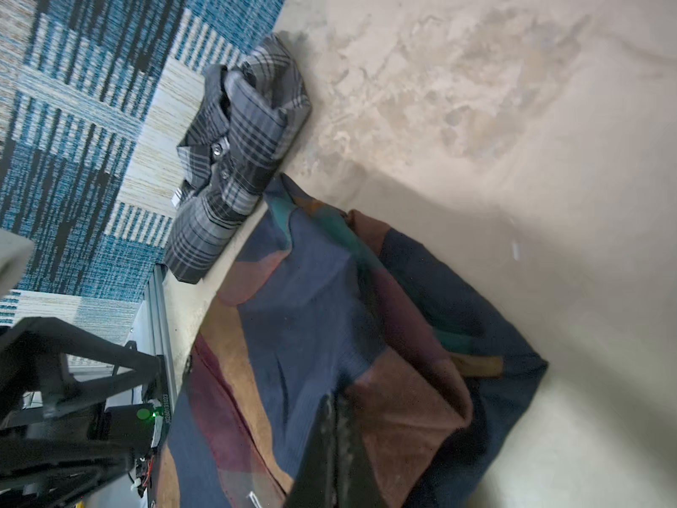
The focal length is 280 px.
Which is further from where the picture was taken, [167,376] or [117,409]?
[167,376]

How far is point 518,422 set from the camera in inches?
5.08

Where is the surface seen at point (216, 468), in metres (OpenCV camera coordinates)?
(-0.074, 0.121, 0.172)

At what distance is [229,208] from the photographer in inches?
12.69

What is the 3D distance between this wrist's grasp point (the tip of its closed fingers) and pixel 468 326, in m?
0.084

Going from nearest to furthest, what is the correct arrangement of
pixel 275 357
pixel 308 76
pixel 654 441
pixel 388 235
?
1. pixel 654 441
2. pixel 275 357
3. pixel 388 235
4. pixel 308 76

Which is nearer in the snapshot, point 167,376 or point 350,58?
point 350,58

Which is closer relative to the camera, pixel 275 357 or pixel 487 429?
pixel 487 429

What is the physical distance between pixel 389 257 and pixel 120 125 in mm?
520

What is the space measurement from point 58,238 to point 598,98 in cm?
71.6

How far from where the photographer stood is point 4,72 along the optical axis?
14.48 inches

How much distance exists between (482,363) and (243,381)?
5.02 inches

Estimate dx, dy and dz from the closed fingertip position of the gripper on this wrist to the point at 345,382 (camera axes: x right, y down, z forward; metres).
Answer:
(0.006, -0.004, 0.013)

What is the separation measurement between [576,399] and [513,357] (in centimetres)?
2.4

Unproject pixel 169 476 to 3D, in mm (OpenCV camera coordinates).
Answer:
(-130, 161, 219)

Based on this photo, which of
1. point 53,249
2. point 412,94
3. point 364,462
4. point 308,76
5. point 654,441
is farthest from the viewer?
point 53,249

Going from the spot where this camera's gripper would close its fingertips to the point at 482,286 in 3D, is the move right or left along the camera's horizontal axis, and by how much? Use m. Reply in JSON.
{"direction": "right", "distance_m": 0.078}

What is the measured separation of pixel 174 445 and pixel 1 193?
0.502 meters

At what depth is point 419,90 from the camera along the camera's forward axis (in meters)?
0.206

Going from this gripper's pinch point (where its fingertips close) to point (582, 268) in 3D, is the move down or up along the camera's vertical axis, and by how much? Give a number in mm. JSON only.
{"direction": "up", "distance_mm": 44}

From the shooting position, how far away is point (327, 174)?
0.847 feet

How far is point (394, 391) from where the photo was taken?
0.105 metres

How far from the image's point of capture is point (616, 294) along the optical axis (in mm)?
116

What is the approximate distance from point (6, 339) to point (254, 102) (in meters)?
0.243

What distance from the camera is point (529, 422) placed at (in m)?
0.126

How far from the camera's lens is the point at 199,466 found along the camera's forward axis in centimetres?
18.8

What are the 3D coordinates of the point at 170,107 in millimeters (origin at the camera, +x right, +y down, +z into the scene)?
(-289, -236, 481)
